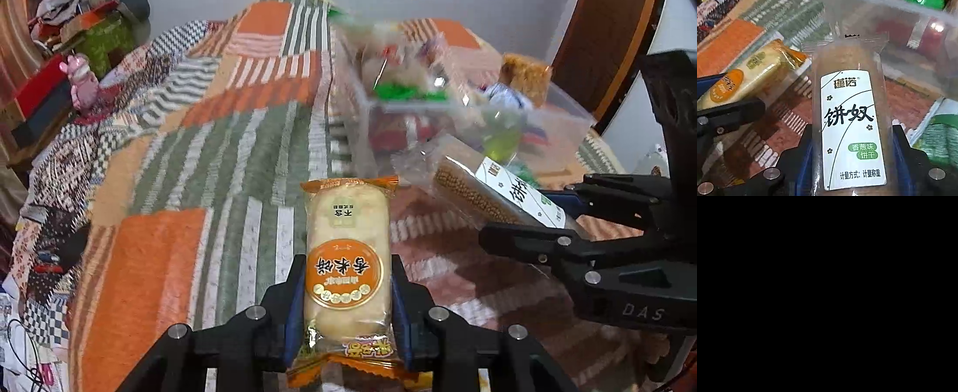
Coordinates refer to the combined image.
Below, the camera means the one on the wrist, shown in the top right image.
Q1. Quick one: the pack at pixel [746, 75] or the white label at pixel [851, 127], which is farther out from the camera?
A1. The pack.

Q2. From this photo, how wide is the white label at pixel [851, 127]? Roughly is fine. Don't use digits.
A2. Twenty-five millimetres.

